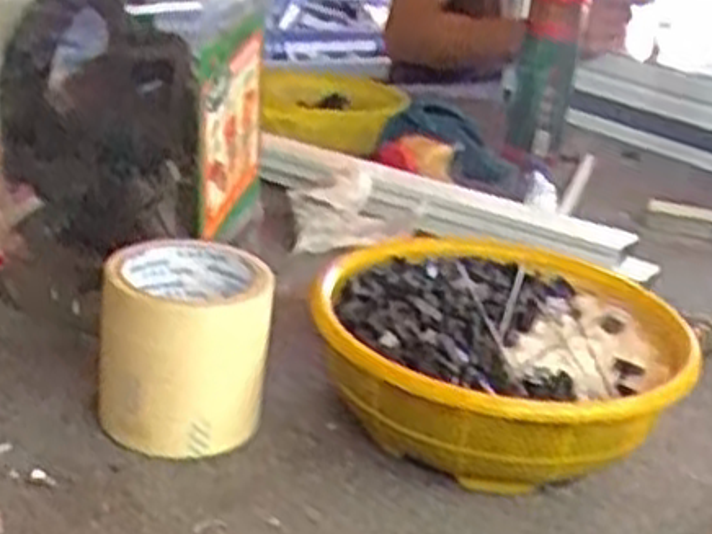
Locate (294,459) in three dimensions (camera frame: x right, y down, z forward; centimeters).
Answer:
(-3.5, 10.9, 63.3)

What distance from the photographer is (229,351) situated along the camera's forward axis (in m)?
0.611

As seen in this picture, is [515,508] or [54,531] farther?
[515,508]

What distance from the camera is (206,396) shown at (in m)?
0.611

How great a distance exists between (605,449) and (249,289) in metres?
0.218

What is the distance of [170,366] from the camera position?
1.967 ft

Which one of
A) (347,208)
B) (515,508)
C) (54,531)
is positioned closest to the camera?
(54,531)

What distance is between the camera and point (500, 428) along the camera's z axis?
1.890 ft

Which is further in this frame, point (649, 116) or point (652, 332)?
point (649, 116)

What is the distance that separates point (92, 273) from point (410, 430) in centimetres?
25.4

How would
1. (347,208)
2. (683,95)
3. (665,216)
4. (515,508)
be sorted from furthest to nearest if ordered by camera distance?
(683,95) > (665,216) > (347,208) > (515,508)

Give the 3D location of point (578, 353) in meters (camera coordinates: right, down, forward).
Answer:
(0.134, 0.052, 0.662)

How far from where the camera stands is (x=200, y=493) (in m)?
0.595

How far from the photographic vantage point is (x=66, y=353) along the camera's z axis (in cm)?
72.2

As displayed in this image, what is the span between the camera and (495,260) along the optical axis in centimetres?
75.8

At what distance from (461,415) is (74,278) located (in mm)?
298

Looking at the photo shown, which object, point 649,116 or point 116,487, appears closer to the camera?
point 116,487

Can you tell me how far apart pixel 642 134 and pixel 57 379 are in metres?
0.927

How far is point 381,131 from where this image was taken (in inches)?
44.64

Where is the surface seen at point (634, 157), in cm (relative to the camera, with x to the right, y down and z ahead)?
(33.8, -13.3, 133.8)

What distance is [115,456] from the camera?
61.9 centimetres

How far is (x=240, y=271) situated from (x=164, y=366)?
8.1 cm

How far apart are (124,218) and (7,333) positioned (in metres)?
0.113
